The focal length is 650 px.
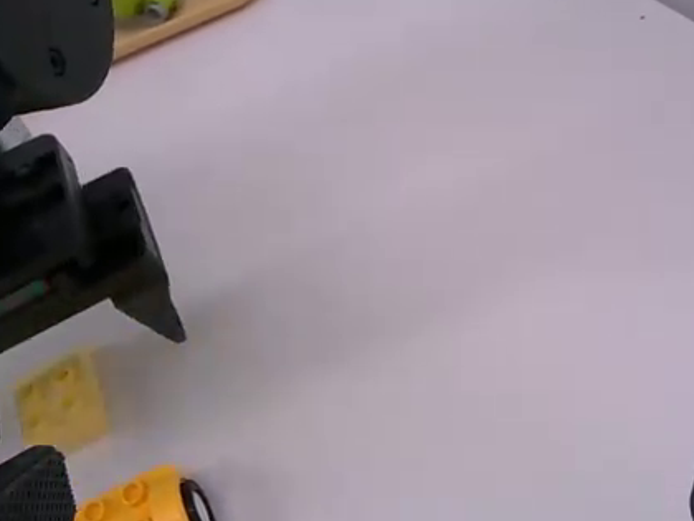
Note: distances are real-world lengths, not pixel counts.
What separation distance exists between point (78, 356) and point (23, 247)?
127 millimetres

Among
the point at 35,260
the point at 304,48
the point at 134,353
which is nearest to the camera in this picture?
the point at 35,260

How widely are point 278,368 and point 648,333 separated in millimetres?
169

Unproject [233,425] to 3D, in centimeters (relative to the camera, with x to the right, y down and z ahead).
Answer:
(-5.0, 7.4, 29.5)

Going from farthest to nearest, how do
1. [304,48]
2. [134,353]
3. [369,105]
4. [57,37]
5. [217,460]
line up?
[304,48]
[369,105]
[134,353]
[217,460]
[57,37]

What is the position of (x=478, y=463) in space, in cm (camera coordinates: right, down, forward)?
(5.4, 8.3, 26.4)

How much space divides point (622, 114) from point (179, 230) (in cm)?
26.2

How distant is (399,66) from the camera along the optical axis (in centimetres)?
42.4

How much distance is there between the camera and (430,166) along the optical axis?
0.37m

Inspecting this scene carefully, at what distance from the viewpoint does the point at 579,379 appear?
0.909ft

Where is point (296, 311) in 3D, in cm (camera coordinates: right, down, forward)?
(-2.5, 2.5, 32.5)

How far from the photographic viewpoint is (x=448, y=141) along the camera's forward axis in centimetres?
37.5

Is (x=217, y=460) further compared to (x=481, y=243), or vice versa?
(x=481, y=243)

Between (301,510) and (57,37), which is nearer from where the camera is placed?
(57,37)

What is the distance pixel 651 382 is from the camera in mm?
270

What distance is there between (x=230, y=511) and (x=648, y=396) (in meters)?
0.18

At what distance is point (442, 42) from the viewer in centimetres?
43.2

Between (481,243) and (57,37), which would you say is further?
(481,243)

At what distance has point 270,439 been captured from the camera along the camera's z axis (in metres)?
0.29

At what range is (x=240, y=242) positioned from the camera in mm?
358

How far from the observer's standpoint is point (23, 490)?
0.283 feet

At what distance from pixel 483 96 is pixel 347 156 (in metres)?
0.09

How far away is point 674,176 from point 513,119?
96 millimetres
